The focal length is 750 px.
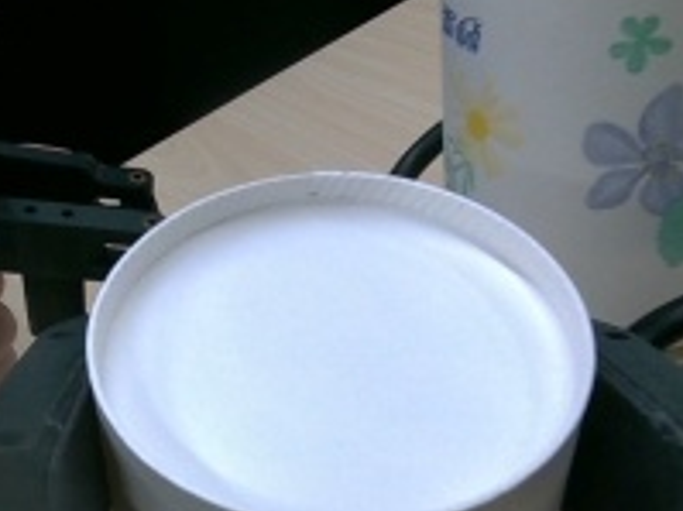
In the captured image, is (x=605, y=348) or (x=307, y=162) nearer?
(x=605, y=348)

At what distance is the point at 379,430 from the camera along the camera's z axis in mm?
74

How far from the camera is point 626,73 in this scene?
0.123 meters

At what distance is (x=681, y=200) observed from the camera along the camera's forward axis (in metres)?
0.132

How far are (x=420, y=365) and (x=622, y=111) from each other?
0.068 metres

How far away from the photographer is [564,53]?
4.86 inches

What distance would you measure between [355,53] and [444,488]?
50.5 centimetres

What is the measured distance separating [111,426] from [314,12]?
759 millimetres

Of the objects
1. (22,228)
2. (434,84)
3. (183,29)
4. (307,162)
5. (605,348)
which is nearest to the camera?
(605,348)

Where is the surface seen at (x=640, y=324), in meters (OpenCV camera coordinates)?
(0.049, 0.012, 0.128)

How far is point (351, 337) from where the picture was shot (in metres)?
0.082

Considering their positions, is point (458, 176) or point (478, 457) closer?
point (478, 457)

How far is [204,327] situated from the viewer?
82mm

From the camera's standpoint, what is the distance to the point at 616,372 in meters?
0.087

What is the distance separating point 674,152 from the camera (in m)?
0.128

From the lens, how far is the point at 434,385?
0.078m

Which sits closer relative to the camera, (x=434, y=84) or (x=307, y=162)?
(x=307, y=162)

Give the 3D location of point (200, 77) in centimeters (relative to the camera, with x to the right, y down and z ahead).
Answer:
(-13.6, -17.0, 71.8)

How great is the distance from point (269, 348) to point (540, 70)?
0.072 meters

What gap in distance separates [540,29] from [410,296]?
0.059m

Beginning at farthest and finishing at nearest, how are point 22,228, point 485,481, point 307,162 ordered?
point 307,162
point 22,228
point 485,481

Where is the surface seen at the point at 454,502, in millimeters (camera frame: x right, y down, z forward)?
(10, 23, 69)

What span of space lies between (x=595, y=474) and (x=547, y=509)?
0.043ft
